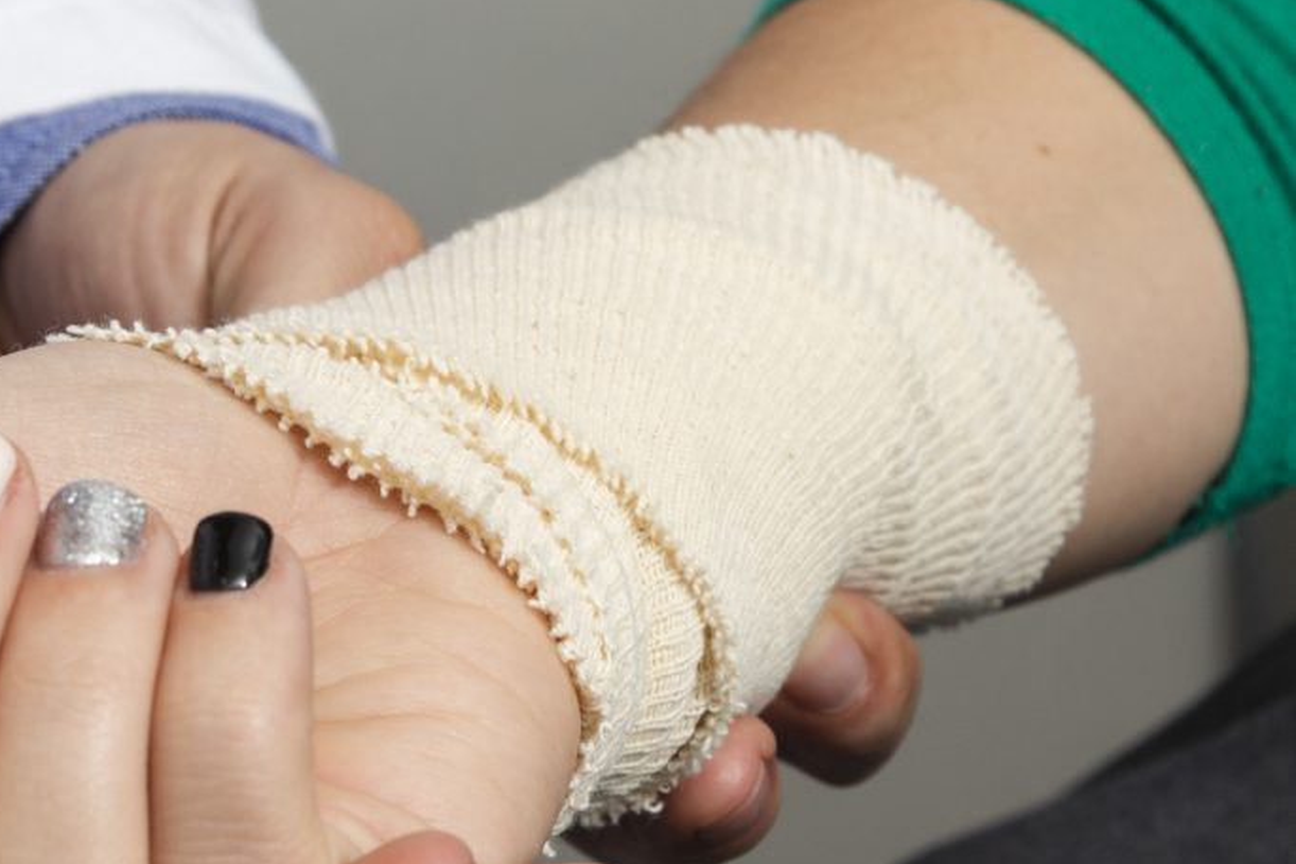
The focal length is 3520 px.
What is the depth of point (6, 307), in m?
0.51
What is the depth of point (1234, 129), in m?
0.50
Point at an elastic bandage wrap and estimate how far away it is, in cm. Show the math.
Pixel: (697, 418)
Edge pixels: (82, 335), (1088, 433)
Apparent size = √((1088 − 82)² + (433 − 335)²) = 1011 px
Actual size ≈ 12.5 cm
Distance = focal length × actual size / apparent size = 3520 × 12.5 / 1011 = 43.5 cm
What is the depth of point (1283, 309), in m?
0.51
